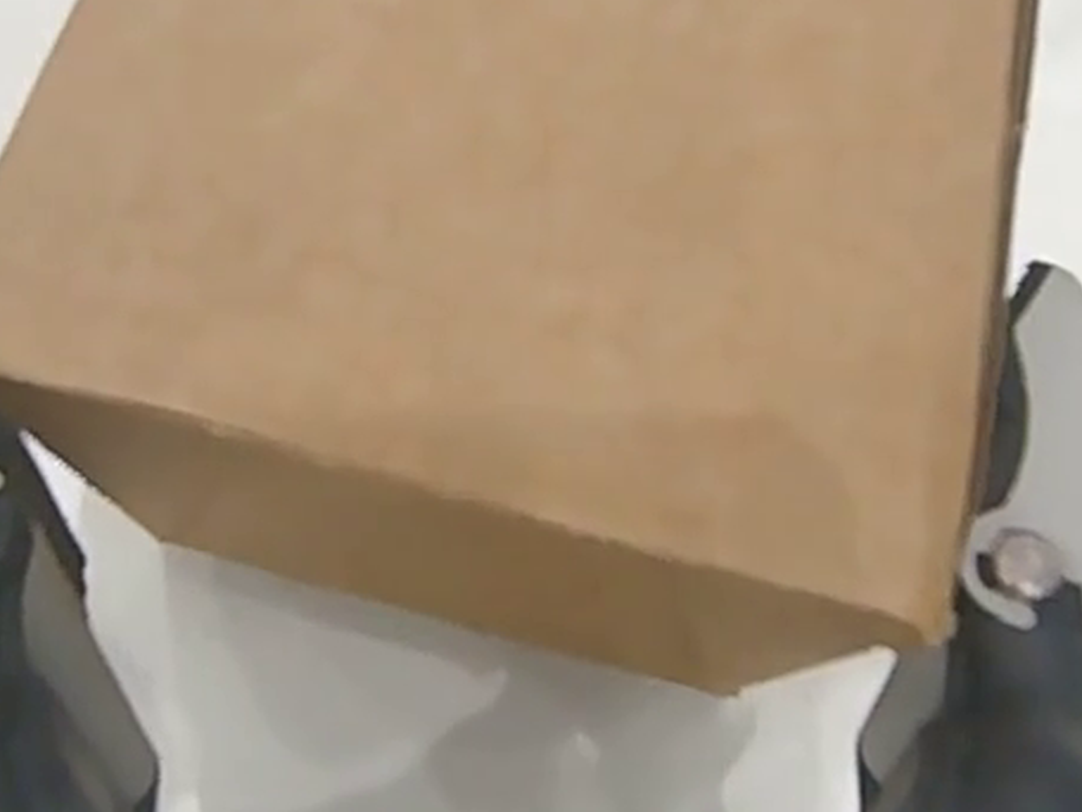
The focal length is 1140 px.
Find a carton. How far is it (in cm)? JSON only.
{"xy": [516, 207], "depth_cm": 9.1}
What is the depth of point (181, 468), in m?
0.100
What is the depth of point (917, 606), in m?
0.077
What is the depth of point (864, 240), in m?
0.091
